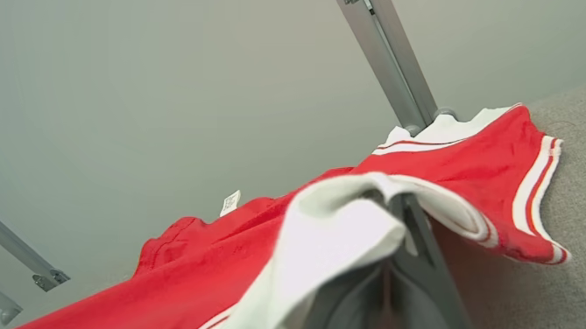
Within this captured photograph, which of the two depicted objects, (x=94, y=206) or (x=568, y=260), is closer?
(x=568, y=260)

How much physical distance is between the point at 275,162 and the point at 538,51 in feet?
1.465

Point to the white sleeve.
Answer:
(328, 248)

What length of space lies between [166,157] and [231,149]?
0.120m

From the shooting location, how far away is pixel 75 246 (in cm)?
98.4

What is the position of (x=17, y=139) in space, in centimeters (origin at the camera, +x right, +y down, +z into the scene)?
(-47.2, -4.0, 84.1)

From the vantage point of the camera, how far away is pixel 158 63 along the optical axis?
2.333ft

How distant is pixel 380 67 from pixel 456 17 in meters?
0.125

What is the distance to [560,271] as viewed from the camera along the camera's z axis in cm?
19.3

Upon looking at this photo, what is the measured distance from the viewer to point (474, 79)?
61.2cm

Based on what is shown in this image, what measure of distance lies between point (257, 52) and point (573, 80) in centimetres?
46.2

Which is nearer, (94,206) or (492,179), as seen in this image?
(492,179)

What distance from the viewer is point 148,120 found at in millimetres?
769

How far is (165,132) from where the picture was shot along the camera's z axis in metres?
0.775

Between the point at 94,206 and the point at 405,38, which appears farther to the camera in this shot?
the point at 94,206

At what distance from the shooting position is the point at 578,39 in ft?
1.794

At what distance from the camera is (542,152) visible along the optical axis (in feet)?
0.890

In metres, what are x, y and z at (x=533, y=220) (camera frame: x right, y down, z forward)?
(0.135, 0.030, 0.222)
